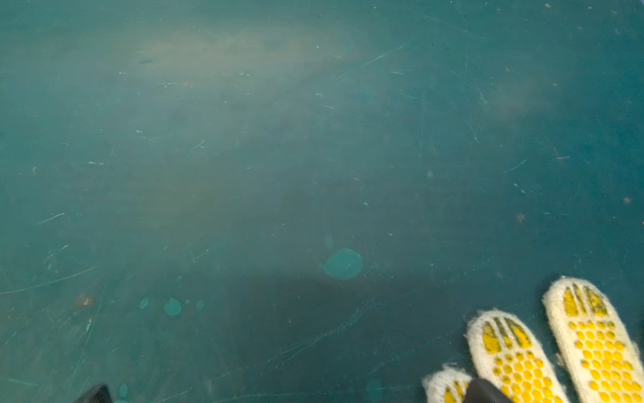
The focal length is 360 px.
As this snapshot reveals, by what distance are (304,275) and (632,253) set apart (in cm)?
16.3

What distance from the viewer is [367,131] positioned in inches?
8.93

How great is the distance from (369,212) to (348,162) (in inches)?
1.32

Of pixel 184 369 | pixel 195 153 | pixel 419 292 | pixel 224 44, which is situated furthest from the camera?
pixel 224 44

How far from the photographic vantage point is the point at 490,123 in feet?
0.775

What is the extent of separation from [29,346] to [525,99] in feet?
1.012

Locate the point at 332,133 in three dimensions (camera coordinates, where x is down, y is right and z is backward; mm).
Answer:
(-40, 5, -224)

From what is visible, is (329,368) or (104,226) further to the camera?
(104,226)

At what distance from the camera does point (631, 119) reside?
24.5 cm

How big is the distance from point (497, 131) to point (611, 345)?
0.388 ft

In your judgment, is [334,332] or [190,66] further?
[190,66]

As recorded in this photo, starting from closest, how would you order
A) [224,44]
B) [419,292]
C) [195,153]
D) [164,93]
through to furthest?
[419,292] → [195,153] → [164,93] → [224,44]

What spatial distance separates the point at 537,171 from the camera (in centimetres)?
21.9

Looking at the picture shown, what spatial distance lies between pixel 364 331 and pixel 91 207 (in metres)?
0.158

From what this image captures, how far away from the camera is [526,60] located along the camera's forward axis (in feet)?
0.885

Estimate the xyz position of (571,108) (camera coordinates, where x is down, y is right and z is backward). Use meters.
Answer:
(-0.055, 0.156, -0.248)

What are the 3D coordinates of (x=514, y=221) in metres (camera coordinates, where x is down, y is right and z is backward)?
(0.010, 0.099, -0.201)

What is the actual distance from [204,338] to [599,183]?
0.225m

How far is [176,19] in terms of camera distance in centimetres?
27.5

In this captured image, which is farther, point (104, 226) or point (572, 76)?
point (572, 76)

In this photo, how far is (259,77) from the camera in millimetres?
246

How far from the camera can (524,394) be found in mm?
151

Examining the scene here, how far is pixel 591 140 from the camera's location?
23.4 centimetres
